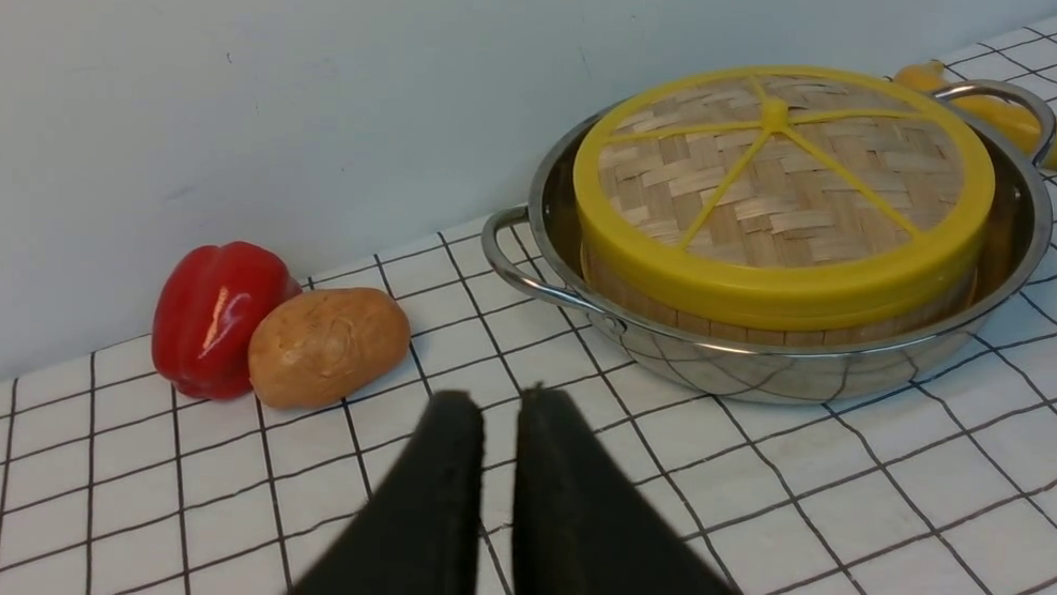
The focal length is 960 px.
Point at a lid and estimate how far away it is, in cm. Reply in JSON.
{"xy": [785, 184], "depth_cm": 49.1}
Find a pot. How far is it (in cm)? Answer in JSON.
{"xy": [728, 368], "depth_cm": 46.0}
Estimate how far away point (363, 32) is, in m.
0.60
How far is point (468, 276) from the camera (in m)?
0.62
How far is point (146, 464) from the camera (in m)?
0.53
